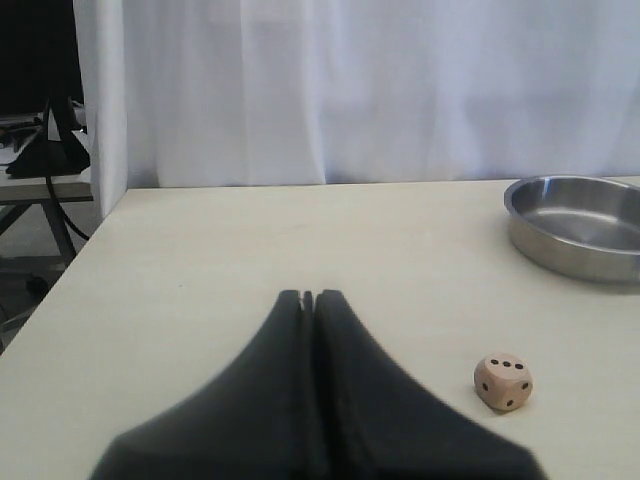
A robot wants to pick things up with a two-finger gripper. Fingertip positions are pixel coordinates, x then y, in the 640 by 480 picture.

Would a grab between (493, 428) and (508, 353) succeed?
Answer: Yes

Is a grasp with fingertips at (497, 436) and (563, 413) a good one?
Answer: No

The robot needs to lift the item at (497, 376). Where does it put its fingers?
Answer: [[455, 384], [536, 378]]

